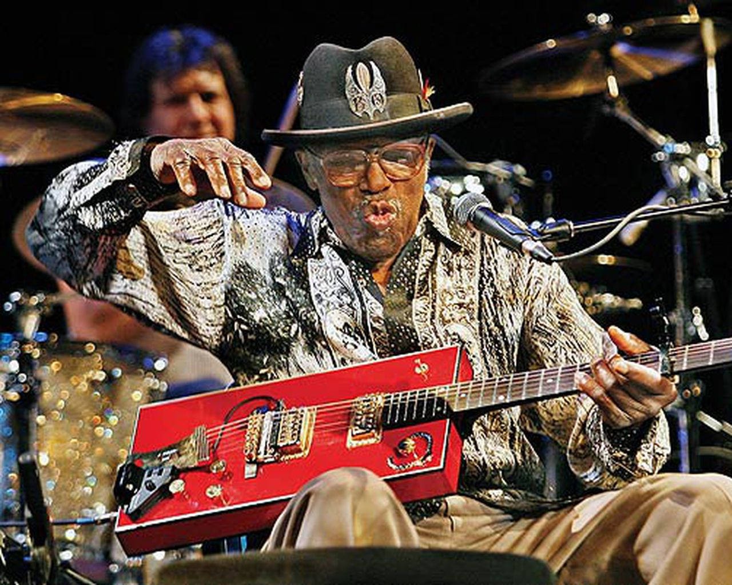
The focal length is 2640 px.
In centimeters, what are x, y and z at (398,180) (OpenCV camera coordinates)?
(8, -27, 645)

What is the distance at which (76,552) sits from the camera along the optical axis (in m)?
9.87

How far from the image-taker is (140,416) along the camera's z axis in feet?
20.1

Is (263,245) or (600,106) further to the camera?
(600,106)

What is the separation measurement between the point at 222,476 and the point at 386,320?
0.78 meters

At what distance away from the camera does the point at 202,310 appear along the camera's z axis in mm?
6547

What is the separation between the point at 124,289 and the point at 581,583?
160 centimetres

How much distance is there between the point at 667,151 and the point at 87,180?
4508mm

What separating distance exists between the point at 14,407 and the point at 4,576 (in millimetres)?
991

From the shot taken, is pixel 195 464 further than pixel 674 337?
No

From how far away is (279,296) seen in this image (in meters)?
6.54

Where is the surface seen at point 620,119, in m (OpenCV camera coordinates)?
(1.14, -0.78, 11.79)

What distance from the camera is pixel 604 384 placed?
5.47 meters

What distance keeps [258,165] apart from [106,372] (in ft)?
14.6

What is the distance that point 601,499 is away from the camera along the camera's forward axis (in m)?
5.63

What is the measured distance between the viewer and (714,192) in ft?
26.7

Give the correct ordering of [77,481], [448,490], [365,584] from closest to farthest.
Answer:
[365,584]
[448,490]
[77,481]

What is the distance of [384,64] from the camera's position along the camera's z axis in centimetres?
655

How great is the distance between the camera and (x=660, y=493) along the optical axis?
17.3 feet

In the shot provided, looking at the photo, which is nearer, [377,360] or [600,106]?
[377,360]

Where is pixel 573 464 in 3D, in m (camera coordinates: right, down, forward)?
(0.48, 0.40, 6.11)

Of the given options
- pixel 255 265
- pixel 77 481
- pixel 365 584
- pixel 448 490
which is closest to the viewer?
pixel 365 584

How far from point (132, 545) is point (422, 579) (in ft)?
5.96
